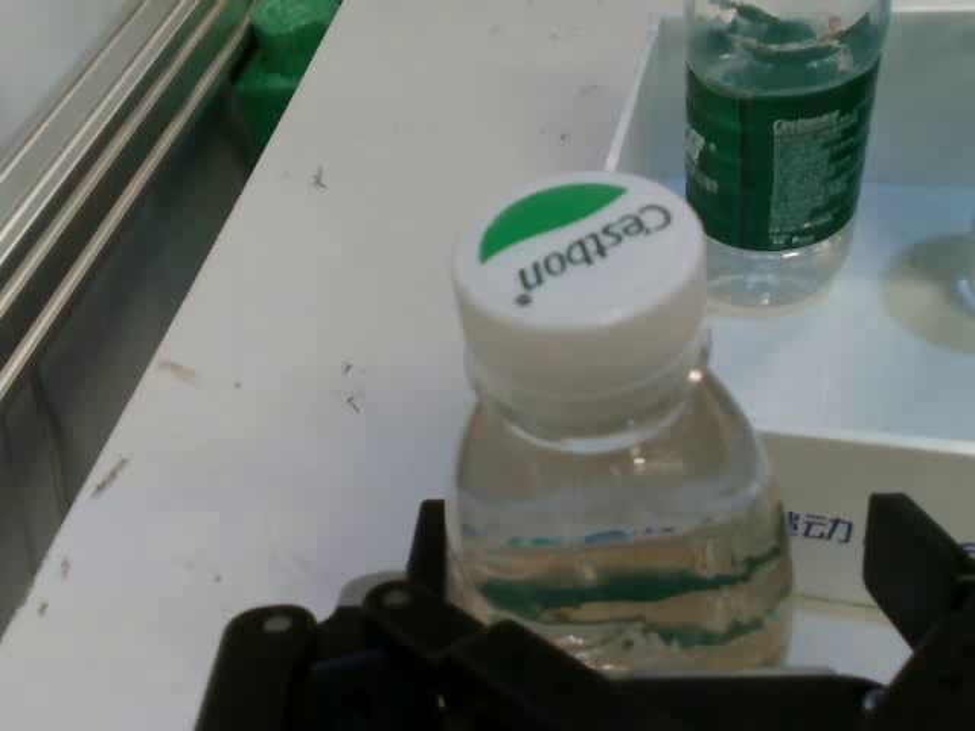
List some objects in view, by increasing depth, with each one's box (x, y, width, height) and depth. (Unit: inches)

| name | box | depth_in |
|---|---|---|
| white tray | [608, 6, 367, 597] | 12.7 |
| green plastic object | [253, 0, 87, 76] | 27.4 |

